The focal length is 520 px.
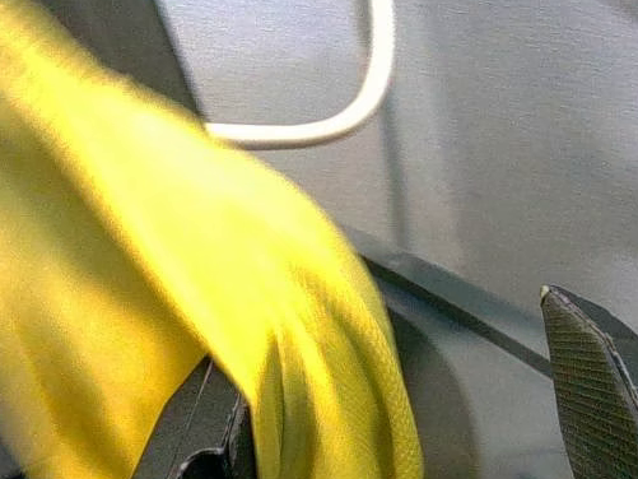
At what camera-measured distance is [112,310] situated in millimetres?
93

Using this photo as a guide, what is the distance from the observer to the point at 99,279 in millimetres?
91

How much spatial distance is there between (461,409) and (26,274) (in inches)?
5.49

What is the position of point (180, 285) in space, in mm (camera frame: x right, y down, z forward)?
(-21, 7, 80)

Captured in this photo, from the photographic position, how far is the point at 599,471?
0.08m

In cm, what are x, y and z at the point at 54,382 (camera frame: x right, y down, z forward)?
(-5.0, 2.7, 10.1)

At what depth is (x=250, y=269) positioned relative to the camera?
92mm

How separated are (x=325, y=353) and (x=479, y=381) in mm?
105

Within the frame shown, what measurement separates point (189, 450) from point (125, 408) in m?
0.03

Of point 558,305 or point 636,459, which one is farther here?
point 558,305

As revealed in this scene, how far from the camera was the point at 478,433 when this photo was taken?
6.46 inches

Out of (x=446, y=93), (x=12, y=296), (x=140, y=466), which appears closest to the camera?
(x=140, y=466)

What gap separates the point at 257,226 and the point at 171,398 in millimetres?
36

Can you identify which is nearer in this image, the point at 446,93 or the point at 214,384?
the point at 214,384

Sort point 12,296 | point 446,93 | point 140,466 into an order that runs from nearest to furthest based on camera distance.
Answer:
1. point 140,466
2. point 12,296
3. point 446,93

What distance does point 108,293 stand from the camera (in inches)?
3.61

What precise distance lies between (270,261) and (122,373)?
0.03m

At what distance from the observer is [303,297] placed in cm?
9.7

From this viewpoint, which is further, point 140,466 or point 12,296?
point 12,296

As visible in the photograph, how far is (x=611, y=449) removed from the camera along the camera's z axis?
0.08 meters

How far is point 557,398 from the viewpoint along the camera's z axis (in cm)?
10.2

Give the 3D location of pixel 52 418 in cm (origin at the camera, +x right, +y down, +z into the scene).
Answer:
(-5.2, 3.5, 10.4)

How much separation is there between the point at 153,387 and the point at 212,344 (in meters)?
0.02
